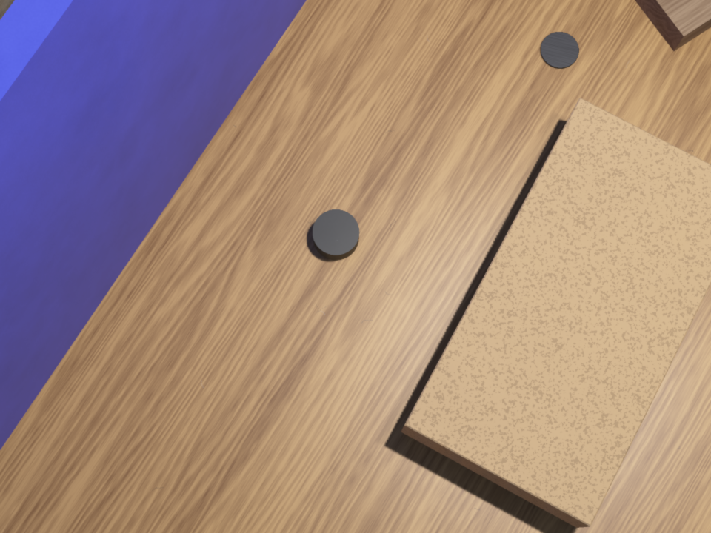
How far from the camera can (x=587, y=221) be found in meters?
0.79

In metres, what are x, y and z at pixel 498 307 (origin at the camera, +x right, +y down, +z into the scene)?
(0.085, 0.025, 0.778)

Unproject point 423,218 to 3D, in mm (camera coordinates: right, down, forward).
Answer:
(43, -31, 837)

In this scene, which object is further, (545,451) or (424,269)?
(424,269)

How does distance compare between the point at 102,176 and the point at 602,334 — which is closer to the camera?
the point at 102,176

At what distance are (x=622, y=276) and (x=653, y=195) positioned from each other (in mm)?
55

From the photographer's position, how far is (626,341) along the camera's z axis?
77.4 cm

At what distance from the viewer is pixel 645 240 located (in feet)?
2.58

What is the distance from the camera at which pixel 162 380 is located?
0.81 metres

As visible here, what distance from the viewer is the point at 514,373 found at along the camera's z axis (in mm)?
769

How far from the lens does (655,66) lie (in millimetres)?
860

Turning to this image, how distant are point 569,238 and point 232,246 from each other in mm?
212

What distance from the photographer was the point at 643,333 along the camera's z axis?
77.5cm

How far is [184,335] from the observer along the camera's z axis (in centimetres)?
81.9

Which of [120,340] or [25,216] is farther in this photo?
[120,340]

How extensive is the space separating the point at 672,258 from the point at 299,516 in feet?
0.90

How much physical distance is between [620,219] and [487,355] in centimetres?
11.7
